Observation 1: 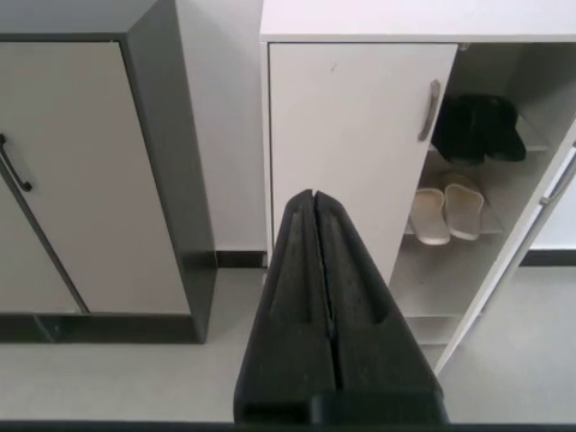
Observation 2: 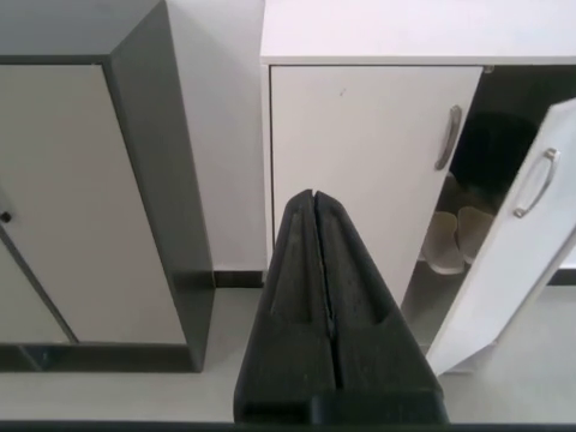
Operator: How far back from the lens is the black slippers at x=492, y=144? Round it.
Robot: 69 cm
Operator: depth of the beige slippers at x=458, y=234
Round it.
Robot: 86 cm
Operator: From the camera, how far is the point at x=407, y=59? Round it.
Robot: 47 cm
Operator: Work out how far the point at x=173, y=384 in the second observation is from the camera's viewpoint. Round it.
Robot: 102 cm
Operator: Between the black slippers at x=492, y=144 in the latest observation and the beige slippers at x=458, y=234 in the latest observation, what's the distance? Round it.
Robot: 23 cm
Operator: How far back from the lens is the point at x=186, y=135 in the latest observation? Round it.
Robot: 85 cm
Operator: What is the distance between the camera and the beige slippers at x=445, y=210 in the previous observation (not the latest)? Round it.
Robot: 92 cm
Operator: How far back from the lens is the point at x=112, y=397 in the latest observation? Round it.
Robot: 99 cm
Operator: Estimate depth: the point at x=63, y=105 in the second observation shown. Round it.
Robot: 51 cm
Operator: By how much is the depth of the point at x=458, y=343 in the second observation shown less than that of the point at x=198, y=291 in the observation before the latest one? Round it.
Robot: 24 cm
